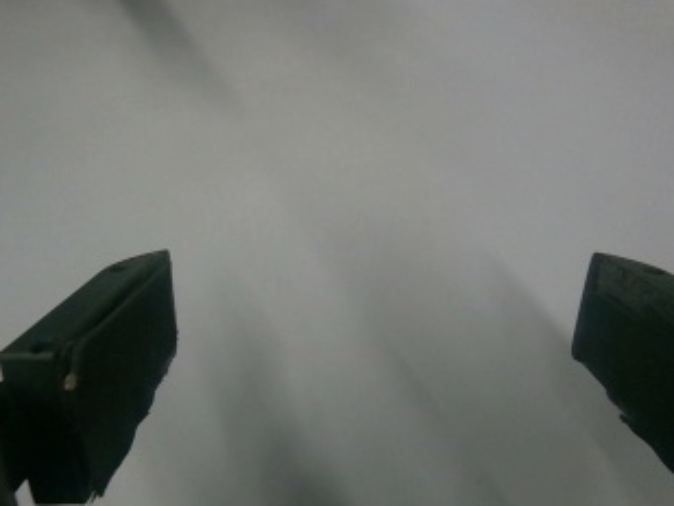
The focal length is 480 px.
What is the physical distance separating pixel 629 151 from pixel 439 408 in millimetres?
134

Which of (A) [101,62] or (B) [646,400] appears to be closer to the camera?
(B) [646,400]

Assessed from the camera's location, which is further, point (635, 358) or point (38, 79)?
point (38, 79)

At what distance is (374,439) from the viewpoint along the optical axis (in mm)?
130

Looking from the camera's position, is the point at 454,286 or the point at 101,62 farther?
the point at 101,62

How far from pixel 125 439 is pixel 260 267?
88 millimetres

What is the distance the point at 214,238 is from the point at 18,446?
0.107 meters

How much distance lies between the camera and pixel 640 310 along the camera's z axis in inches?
3.00

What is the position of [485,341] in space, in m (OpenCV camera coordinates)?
(0.045, 0.027, 0.146)

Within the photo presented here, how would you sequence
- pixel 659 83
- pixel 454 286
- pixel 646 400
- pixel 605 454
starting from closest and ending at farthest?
pixel 646 400, pixel 605 454, pixel 454 286, pixel 659 83

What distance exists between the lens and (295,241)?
0.164m

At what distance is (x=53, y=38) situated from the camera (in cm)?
22.5

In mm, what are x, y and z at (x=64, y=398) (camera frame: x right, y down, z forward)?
(-35, 19, 60)

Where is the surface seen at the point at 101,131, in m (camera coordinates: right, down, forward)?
(-0.096, -0.050, 0.191)

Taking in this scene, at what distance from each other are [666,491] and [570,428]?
0.026 metres

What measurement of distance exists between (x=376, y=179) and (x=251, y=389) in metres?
0.089

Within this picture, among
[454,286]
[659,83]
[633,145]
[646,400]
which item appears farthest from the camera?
[659,83]

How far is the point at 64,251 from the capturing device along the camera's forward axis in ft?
0.523

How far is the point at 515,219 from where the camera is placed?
0.171 meters

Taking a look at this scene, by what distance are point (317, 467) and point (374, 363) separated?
0.109 feet

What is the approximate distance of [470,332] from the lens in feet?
0.484

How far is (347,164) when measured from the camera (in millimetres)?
184

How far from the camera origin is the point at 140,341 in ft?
0.256
